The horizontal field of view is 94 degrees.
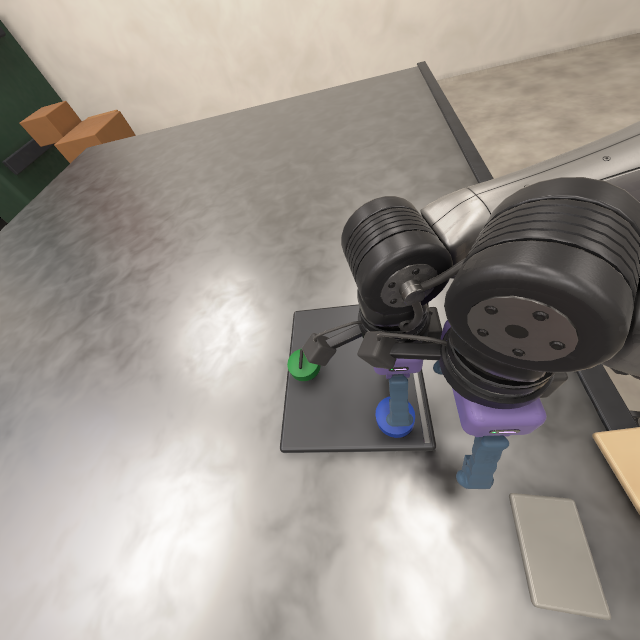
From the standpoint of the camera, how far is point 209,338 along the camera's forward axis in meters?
0.603

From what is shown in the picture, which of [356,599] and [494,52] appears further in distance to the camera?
[494,52]

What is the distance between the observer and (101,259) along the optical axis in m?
0.869

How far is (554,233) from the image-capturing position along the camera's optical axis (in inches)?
4.54

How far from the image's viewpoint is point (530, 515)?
1.099ft

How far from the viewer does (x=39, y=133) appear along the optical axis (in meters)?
2.619

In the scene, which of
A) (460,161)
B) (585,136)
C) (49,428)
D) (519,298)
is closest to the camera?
(519,298)

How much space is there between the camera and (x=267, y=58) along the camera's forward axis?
3.102 meters

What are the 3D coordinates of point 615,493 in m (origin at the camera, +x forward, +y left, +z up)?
(0.338, -0.336, -0.197)

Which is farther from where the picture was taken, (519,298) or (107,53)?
(107,53)

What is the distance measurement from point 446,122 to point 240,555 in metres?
1.158

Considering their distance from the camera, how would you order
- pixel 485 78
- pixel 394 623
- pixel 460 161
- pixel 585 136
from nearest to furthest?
pixel 394 623 → pixel 460 161 → pixel 585 136 → pixel 485 78

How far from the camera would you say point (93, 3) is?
281.5cm

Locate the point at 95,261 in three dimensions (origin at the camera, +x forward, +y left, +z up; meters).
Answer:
(0.869, 0.655, 0.171)

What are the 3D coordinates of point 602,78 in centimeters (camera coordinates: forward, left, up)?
(251.2, -238.3, 203.7)

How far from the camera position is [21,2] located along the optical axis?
2.825m

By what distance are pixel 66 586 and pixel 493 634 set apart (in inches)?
20.65

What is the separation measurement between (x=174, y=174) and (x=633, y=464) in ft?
4.533

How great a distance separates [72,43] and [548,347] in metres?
4.858

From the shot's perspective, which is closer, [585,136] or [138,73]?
[585,136]

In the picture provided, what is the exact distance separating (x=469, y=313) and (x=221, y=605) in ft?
1.460

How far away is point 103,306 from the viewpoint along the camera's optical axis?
0.737m

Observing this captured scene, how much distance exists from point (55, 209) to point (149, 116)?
10.838 feet
